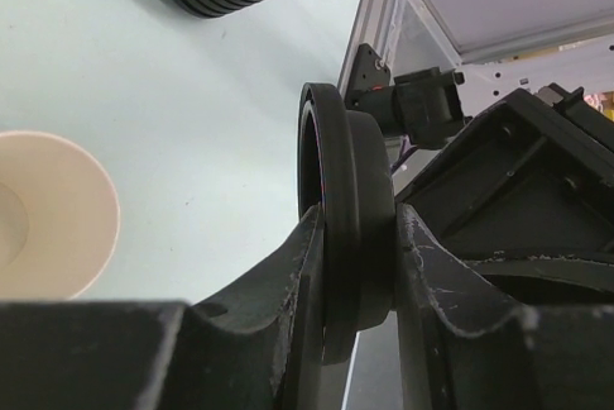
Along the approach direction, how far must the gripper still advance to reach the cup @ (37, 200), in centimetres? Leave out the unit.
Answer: 8.8
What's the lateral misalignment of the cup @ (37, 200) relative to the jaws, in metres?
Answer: 0.200 left
